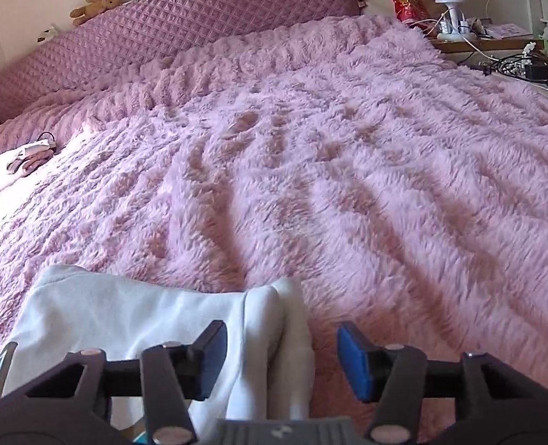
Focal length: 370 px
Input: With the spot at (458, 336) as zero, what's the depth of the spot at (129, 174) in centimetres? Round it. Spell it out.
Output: Forty-three centimetres.
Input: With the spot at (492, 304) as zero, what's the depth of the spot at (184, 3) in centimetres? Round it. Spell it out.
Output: One hundred twenty-nine centimetres.
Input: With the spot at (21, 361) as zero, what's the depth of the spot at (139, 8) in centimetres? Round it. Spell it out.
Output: One hundred twenty-seven centimetres.
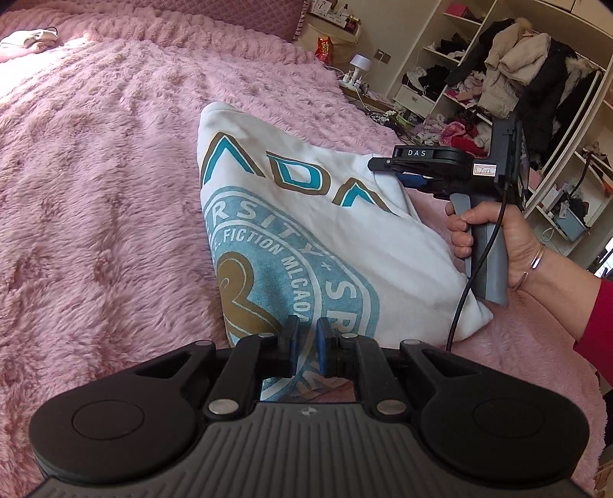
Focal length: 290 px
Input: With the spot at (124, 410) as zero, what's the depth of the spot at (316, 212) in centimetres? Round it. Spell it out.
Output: Twenty-one centimetres.
